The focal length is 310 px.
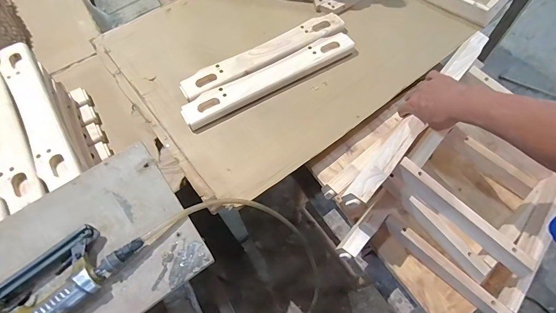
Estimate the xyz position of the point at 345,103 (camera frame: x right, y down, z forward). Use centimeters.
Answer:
(17.4, -13.7, 78.8)

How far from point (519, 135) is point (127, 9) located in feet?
8.292

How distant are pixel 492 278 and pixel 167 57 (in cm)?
95.1

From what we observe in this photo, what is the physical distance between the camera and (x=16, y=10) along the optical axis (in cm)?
112.7

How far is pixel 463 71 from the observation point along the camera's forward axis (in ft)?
2.065

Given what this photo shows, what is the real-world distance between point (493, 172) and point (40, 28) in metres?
1.487

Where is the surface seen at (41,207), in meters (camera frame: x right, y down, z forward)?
(-0.409, 0.088, 0.531)

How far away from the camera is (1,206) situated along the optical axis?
1.963ft

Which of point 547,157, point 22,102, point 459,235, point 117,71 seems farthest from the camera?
point 117,71

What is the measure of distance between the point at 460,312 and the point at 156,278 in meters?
0.569

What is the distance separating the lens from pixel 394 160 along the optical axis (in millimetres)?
543

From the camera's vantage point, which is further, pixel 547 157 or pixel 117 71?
pixel 117 71

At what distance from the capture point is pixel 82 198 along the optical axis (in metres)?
0.542

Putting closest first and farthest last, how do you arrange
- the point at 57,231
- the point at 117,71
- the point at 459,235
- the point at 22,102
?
1. the point at 57,231
2. the point at 459,235
3. the point at 22,102
4. the point at 117,71

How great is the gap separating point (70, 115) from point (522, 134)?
98.3 centimetres

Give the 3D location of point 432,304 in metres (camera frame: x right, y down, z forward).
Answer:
(0.304, 0.291, 0.604)

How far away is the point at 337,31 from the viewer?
89.2cm

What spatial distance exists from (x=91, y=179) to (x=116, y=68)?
1.400 ft

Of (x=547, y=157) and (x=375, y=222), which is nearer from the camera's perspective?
(x=547, y=157)

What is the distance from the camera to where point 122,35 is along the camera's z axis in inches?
35.91

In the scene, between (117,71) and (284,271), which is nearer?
(117,71)

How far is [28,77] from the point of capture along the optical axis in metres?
0.748

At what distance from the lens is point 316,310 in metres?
1.316
